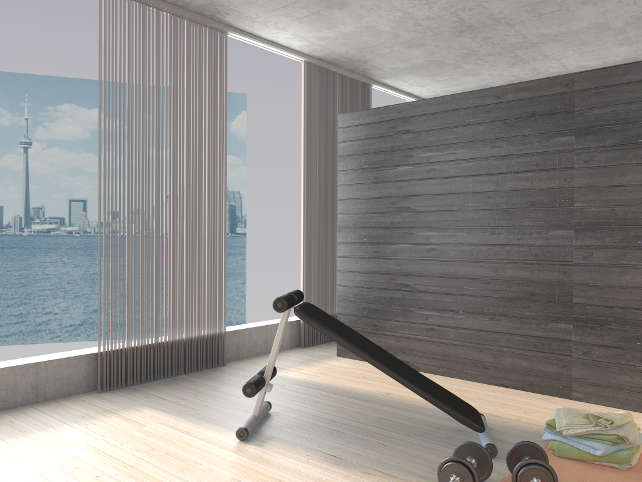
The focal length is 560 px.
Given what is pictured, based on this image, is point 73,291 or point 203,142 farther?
point 73,291

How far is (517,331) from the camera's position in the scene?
3.88 m

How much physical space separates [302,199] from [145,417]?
2629mm

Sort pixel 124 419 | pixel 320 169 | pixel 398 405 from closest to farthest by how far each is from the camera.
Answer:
1. pixel 124 419
2. pixel 398 405
3. pixel 320 169

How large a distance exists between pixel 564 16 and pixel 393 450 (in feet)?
11.5

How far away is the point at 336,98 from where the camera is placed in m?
5.63

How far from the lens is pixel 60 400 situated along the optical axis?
3571 mm

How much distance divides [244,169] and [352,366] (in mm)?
30501

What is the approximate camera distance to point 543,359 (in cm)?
376

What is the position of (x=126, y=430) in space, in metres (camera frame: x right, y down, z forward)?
(-1.06, 1.03, 3.04)

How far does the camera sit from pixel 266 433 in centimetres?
299

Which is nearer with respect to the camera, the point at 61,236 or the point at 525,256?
the point at 525,256

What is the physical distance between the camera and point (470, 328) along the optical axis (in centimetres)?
411

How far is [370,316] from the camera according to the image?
4696 mm

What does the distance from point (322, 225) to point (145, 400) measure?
2.51 meters

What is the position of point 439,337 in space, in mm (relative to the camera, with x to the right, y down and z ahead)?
(909, 740, 4276)

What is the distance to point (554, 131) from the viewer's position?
372 cm

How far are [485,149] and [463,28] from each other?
118 cm

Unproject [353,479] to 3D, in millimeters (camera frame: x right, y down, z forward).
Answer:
(144, 1044, 2434)

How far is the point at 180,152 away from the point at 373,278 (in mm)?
1861

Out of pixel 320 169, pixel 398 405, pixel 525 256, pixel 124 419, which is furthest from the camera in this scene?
pixel 320 169

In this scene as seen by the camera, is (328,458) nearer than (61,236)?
Yes

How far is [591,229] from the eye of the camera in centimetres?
357
